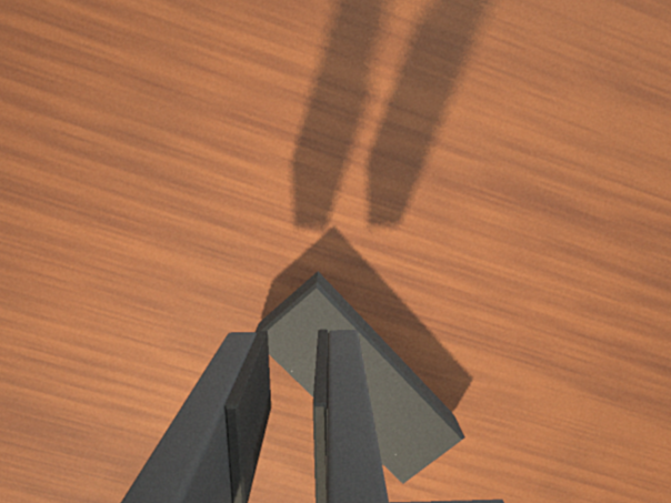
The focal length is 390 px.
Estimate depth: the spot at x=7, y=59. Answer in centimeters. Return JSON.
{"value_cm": 11.5}
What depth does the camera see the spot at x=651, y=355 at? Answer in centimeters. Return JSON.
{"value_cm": 14.2}
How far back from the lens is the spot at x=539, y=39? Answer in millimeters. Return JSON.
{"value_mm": 116}
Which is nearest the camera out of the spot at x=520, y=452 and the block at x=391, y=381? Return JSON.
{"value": "block at x=391, y=381"}
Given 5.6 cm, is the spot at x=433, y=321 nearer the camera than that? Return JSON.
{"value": false}
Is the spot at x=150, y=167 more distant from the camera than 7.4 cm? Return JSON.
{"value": true}
